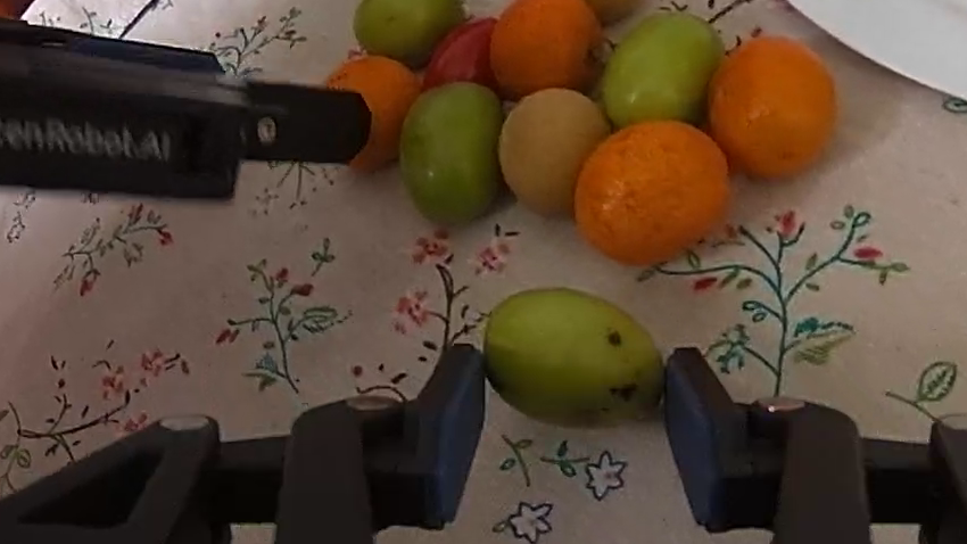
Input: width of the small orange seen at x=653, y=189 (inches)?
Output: I'd say 1.4 inches.
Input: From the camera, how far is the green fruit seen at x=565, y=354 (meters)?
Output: 0.138 meters or so.
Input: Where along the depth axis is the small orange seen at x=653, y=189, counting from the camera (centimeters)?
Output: It's about 17.6 centimeters away.
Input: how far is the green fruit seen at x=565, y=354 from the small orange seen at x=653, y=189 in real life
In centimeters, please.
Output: About 4.9 centimeters.
